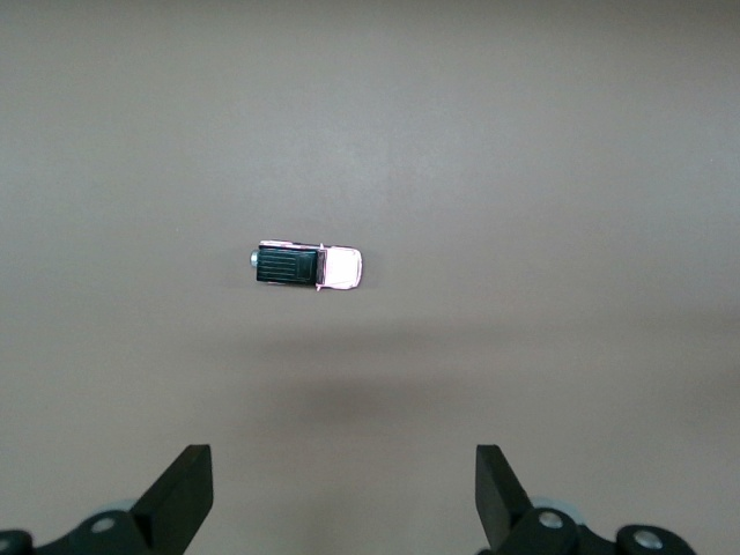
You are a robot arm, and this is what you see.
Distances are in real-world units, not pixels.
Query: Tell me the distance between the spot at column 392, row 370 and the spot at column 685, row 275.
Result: 404 millimetres.
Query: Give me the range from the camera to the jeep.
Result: 532 millimetres.
